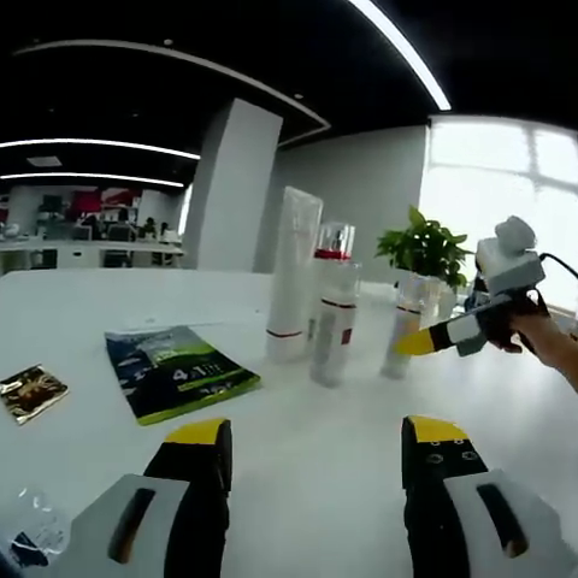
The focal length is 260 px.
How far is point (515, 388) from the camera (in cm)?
27.9
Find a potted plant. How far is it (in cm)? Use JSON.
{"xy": [425, 249], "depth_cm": 82.0}
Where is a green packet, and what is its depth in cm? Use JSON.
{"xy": [174, 373], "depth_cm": 20.0}
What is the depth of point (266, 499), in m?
0.10
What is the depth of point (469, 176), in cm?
180.8
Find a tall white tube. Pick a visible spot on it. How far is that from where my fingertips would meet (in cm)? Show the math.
Where the fingertips would meet: pixel (305, 401), depth: about 12.4 cm
Tall white tube: pixel (302, 210), depth: about 25.0 cm
Forward = object depth - fingertip depth = 25.0 - 12.4 = 12.6 cm
Right of the fingertips: about -0.5 cm
Down from the fingertips: about -14.6 cm
Total distance = sqrt(forward^2 + right^2 + down^2) = sqrt(12.6^2 + (-0.5)^2 + (-14.6)^2) = 19.3 cm
